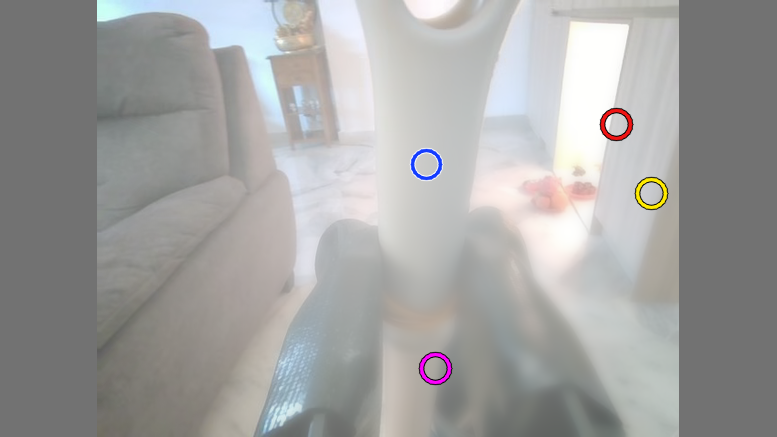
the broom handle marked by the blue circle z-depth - 6.9 centimeters
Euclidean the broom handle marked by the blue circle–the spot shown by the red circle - 141.1 centimeters
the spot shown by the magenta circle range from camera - 11.3 centimeters
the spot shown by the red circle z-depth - 122.6 centimeters
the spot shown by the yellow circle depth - 100.2 centimeters
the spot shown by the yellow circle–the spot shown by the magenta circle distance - 113.6 centimeters
